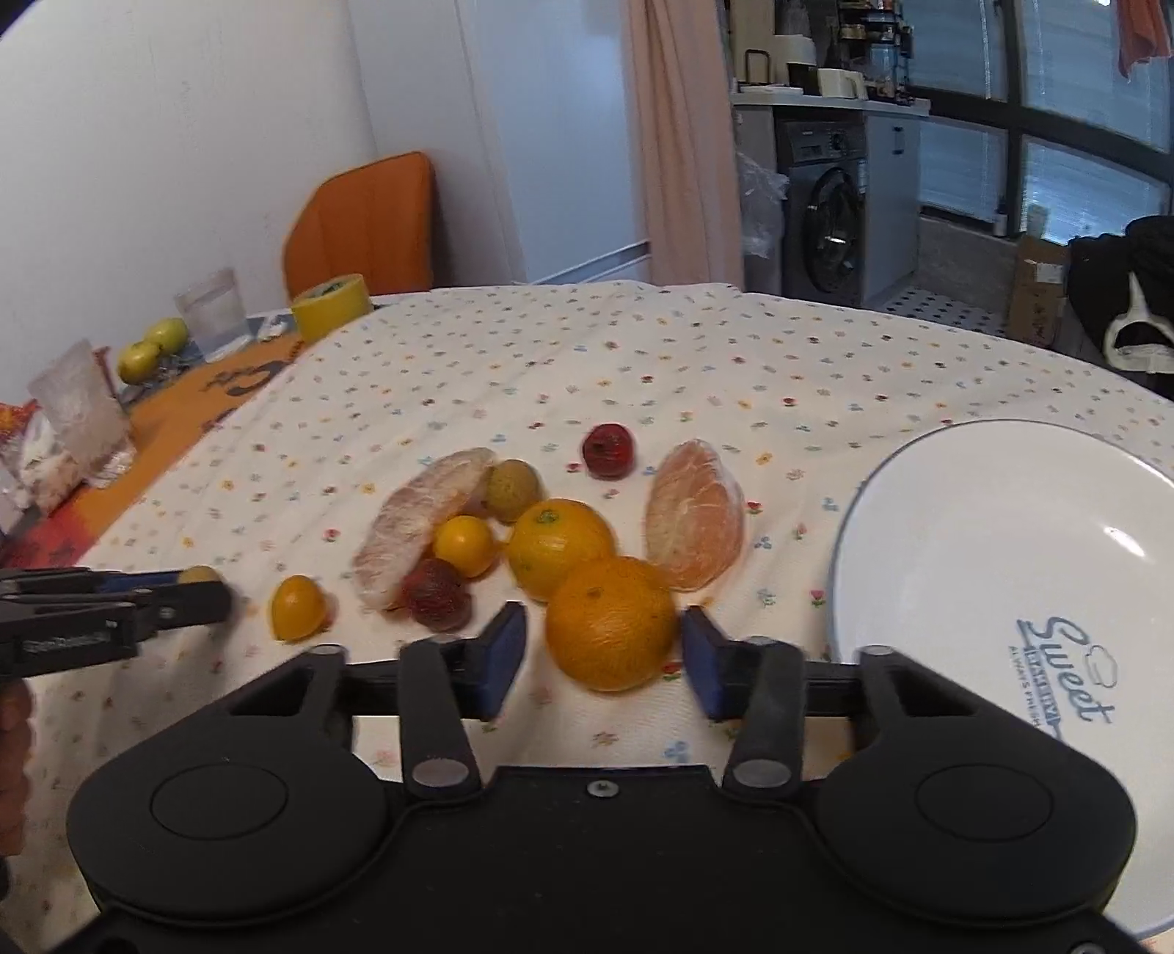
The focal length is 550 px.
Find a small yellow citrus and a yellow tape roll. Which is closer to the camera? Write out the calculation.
Small yellow citrus: at (467, 544), depth ≈ 20.6 cm
Yellow tape roll: at (340, 299), depth ≈ 44.8 cm
Compare the depths: 20.6 < 44.8
Closer: small yellow citrus
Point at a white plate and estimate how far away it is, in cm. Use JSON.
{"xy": [992, 534], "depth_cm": 17.3}
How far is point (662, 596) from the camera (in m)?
0.160
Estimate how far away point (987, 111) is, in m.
1.508
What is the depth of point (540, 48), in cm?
73.2
